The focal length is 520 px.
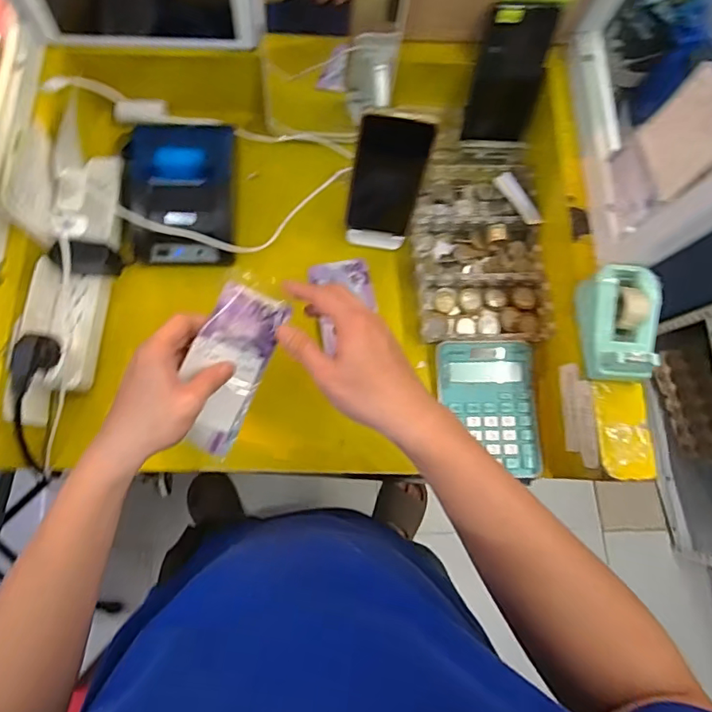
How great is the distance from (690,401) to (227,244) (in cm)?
143.8

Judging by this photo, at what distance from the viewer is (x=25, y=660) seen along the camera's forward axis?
34.1 centimetres

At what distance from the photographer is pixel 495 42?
2.580 feet

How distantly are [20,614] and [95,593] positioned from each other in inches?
2.18

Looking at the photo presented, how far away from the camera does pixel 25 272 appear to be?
18.84 inches

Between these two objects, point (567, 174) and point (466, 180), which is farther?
point (466, 180)

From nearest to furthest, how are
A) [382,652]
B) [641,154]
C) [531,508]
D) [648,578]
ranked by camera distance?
[382,652] < [531,508] < [641,154] < [648,578]

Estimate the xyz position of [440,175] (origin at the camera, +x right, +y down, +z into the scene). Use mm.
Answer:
(103, -225, 628)

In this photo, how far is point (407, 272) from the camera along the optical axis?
0.617m

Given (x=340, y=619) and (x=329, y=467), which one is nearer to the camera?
(x=340, y=619)

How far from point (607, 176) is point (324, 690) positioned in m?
0.507

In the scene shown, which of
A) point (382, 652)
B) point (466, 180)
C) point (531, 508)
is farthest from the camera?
point (466, 180)

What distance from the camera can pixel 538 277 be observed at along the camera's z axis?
0.591m

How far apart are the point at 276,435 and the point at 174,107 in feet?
1.419

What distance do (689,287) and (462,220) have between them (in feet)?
3.188

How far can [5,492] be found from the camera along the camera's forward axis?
2.371 feet

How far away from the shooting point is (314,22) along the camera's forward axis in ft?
2.826

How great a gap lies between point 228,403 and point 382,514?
1.004 meters

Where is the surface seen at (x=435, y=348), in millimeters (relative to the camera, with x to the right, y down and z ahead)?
(86, -11, 581)

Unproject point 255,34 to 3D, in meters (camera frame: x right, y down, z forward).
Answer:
(-0.109, -0.349, 0.525)

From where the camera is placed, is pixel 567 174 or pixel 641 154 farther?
pixel 567 174

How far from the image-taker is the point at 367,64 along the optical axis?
666 mm

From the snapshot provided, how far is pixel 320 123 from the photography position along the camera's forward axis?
0.676 metres
